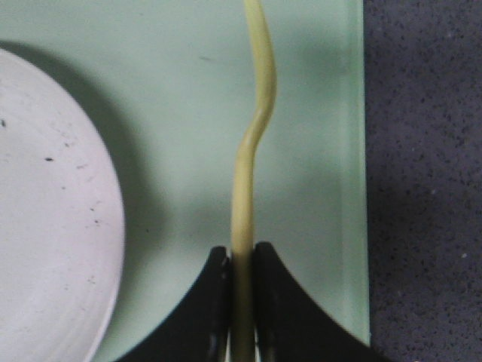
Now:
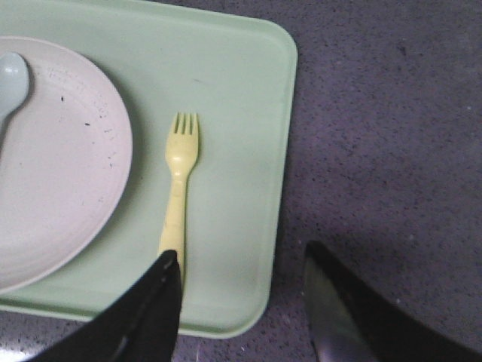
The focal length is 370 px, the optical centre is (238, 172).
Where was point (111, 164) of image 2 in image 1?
[97, 221]
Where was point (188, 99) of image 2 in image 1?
[197, 93]
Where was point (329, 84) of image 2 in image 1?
[413, 31]
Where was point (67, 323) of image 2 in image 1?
out of view
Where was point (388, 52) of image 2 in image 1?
out of view
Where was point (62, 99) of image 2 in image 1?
[4, 124]
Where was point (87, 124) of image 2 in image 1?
[49, 159]
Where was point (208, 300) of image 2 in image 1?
out of view
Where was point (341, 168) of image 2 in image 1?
[449, 168]
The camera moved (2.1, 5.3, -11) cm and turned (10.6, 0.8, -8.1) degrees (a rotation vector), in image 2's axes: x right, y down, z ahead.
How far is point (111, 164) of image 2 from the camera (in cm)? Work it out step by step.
Match in image 1: (97, 221)
Lens distortion: small
Corrected for the turn = (97, 221) rotated by (-10.6, -0.8, 8.1) degrees = (75, 271)
Shift in y = 271 - 164 = 107 px
Pixels from centre = 271 - 172 = 99 px
Depth = (focal length · move down - pixels from centre · move ahead) / shift = (370 · 5.3 - 99 · (-11)) / 107 = (1961 - (-1089)) / 107 = 3050 / 107 = 28.5 cm
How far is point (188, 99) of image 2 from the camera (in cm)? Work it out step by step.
Match in image 1: (197, 93)
Lens distortion: small
Corrected for the turn = (197, 93) rotated by (-10.6, -0.8, 8.1) degrees = (199, 157)
Shift in y = 157 - 99 = 58 px
Pixels from centre = 157 - 172 = -15 px
Depth = (focal length · move down - pixels from centre · move ahead) / shift = (370 · 5.3 - (-15) · (-11)) / 58 = (1961 - 165) / 58 = 1796 / 58 = 31.0 cm
